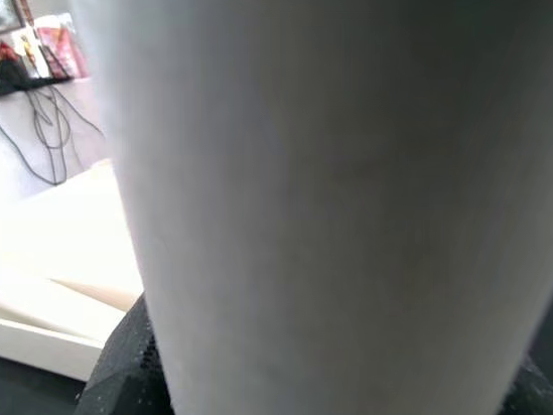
Pixel (40, 412): how much farther than pixel (502, 143)? In cm, please. Digits only. -> 17.2
Pixel (384, 192) or pixel (34, 356): which one is nearer the camera? -> pixel (384, 192)
the depth at pixel (426, 329)? In cm, please. Digits only. -> 5.1
